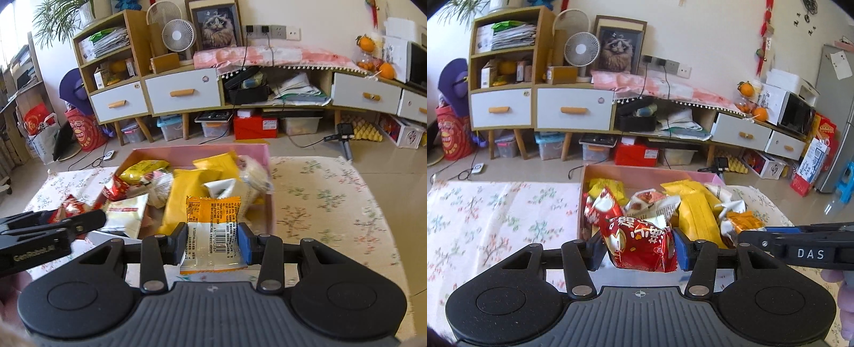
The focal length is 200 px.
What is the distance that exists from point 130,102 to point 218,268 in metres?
1.079

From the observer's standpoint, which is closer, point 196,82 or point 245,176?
point 245,176

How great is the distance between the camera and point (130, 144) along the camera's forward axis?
119.9 centimetres

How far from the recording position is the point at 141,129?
3.758 feet

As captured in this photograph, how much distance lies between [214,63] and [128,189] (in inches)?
30.54

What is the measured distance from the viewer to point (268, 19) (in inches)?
31.58

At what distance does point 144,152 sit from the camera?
36.5cm

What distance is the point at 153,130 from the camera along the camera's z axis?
1.169 m

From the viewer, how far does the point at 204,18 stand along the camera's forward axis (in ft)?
2.700

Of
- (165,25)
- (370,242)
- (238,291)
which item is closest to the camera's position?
(238,291)

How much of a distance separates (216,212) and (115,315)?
0.364 feet

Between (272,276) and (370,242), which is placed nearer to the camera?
(272,276)

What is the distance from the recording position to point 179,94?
910 mm

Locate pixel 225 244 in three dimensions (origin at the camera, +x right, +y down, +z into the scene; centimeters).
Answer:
(1.0, 4.3, 13.2)

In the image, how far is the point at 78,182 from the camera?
0.399 metres

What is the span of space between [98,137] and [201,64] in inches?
35.30

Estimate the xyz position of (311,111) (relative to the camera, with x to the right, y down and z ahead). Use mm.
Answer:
(516, -369, 895)

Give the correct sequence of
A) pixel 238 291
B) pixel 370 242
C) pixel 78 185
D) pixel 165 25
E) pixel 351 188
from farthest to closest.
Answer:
pixel 165 25
pixel 78 185
pixel 351 188
pixel 370 242
pixel 238 291

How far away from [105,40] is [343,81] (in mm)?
1197

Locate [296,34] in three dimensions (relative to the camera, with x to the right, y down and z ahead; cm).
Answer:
(48.4, -84.5, 83.2)

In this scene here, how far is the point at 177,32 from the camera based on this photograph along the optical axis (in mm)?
787

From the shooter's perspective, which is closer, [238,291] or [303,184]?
[238,291]

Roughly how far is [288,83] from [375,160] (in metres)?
0.611
